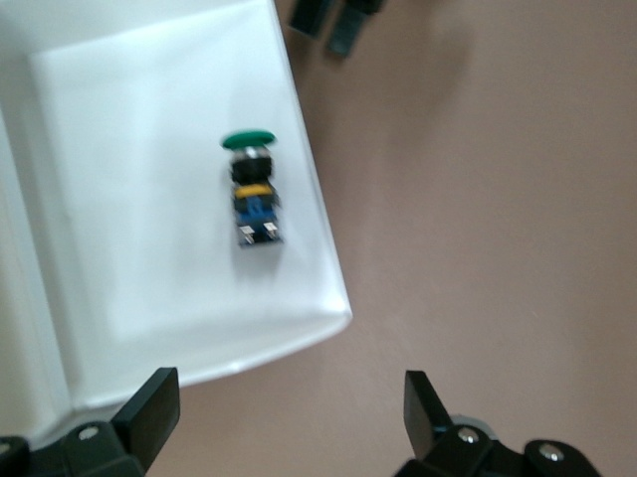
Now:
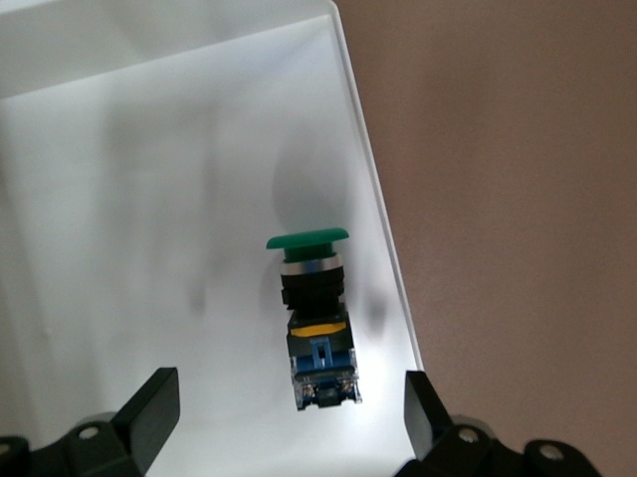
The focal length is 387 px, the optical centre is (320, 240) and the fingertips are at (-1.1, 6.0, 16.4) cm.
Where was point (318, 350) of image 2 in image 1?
[252, 206]
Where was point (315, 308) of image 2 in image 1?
[251, 181]
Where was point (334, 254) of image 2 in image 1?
[266, 149]
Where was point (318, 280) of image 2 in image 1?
[253, 163]
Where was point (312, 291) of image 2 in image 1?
[249, 170]
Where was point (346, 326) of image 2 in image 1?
[272, 193]
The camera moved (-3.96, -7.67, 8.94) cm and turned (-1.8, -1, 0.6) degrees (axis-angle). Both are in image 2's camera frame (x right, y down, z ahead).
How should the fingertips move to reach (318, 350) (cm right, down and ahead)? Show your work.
Same point in image 1: (252, 206)
Lens distortion: small
Without the rotation = (252, 206) rotated by (1.8, 1, -0.6) degrees = (258, 195)
Parallax in y = 195 - 350 = -155 px
Pixels from centre = 195 - 240 = -45 px
Depth = (focal length · move down - pixels from centre · move ahead) / parallax = (387 · (-7.67) - (-45) · 8.94) / (-155) = (-2968.29 - (-402.3)) / (-155) = -2565.99 / (-155) = 16.6 cm
Right of the camera = (x - centre x) · depth / focal length = (318 - 320) · 16.6 / 387 = -0.1 cm
Down from the camera = (y - centre y) · depth / focal length = (350 - 240) · 16.6 / 387 = 4.7 cm
From the fingertips = (right, down, depth) - fingertips = (-0.1, 4.7, 16.6) - (-1.1, 6.0, 16.4) = (1.0, -1.3, 0.2) cm
Would the fingertips close on that exact spot? maybe
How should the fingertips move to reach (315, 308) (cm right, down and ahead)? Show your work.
Same point in image 1: (251, 181)
Lens distortion: small
Without the rotation = (251, 181) rotated by (1.8, 1, -0.6) degrees = (257, 169)
Parallax in y = 169 - 308 = -139 px
Pixels from centre = 169 - 240 = -71 px
Depth = (focal length · move down - pixels from centre · move ahead) / parallax = (387 · (-7.67) - (-71) · 8.94) / (-139) = (-2968.29 - (-634.74)) / (-139) = -2333.55 / (-139) = 16.8 cm
Right of the camera = (x - centre x) · depth / focal length = (315 - 320) · 16.8 / 387 = -0.2 cm
Down from the camera = (y - centre y) · depth / focal length = (308 - 240) · 16.8 / 387 = 3.0 cm
From the fingertips = (right, down, depth) - fingertips = (-0.2, 3.0, 16.8) - (-1.1, 6.0, 16.4) = (0.9, -3.0, 0.4) cm
Would the fingertips close on that exact spot? no
